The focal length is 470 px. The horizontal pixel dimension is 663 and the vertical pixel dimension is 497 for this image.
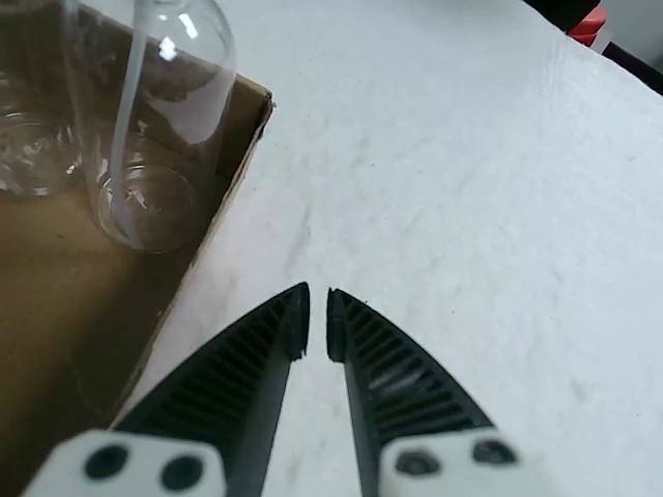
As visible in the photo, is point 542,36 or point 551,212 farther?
point 542,36

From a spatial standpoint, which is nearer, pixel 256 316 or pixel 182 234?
pixel 256 316

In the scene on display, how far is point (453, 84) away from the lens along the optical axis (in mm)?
316

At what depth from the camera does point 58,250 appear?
17.0 cm

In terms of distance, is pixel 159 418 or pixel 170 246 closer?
pixel 159 418

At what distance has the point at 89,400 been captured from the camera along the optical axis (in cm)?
15.2

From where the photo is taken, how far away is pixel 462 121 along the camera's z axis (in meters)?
0.30

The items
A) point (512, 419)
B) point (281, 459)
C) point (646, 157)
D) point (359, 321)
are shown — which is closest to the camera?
point (359, 321)

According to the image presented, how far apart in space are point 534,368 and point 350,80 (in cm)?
18.8

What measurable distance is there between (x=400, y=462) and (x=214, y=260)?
13.7cm

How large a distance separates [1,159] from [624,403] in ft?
0.97

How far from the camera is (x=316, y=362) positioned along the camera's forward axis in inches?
7.39

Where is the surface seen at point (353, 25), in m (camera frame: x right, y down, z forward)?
(0.007, -0.146, 0.306)

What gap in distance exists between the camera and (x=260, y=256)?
0.20 meters

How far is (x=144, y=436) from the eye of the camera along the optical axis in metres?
0.08

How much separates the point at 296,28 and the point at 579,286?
22.4cm

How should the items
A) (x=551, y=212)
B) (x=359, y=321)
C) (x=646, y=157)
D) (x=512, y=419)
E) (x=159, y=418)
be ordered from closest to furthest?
(x=159, y=418)
(x=359, y=321)
(x=512, y=419)
(x=551, y=212)
(x=646, y=157)

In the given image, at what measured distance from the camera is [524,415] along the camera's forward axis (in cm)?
21.1

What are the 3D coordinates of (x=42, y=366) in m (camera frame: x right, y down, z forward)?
(-0.097, 0.038, 0.151)

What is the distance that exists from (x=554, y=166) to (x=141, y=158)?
0.26m

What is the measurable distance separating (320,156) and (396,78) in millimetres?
93

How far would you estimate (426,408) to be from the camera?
0.293 ft

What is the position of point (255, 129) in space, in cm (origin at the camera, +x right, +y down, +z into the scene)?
(-3.1, -4.3, 16.7)
